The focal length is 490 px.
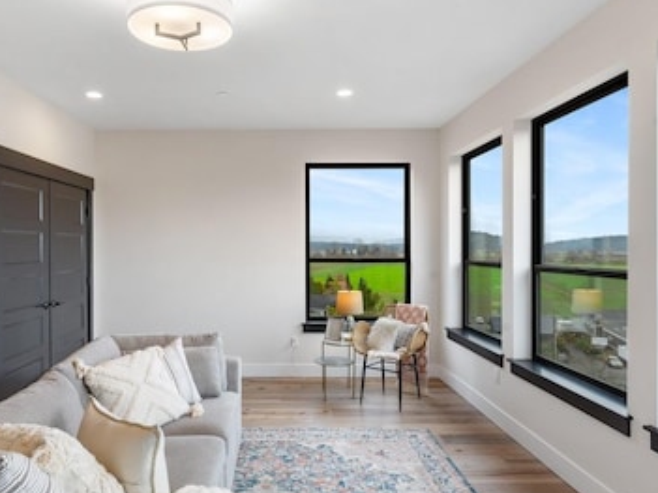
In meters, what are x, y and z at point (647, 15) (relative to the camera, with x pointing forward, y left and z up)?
(2.45, -1.45, 1.06)

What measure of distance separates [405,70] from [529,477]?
2.78 meters

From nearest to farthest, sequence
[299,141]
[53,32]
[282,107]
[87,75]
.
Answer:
[53,32], [87,75], [282,107], [299,141]

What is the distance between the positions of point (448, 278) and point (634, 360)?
9.03ft

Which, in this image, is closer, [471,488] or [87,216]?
[471,488]

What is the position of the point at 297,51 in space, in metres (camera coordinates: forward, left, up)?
(3.15, 0.23, 1.25)

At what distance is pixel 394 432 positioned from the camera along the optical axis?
12.0 ft

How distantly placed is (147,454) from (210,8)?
178 cm

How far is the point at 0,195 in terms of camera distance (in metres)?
3.25

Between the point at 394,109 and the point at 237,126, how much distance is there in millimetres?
1611

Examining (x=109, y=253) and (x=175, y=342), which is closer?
(x=175, y=342)

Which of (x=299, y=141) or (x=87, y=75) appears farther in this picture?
(x=299, y=141)

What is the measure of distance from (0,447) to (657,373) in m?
2.67

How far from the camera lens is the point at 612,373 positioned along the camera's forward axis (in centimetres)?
296

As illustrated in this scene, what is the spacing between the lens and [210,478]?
195 cm

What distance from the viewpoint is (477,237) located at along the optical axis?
16.3ft

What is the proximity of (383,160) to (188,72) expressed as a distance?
2.53 metres

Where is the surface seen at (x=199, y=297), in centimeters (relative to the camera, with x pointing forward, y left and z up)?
(517, 144, -56)

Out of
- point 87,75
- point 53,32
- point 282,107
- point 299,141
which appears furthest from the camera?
point 299,141

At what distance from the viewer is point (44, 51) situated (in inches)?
118

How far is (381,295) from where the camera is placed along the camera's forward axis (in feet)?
17.9

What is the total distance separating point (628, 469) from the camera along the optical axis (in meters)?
2.52

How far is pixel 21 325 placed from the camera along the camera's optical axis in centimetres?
352
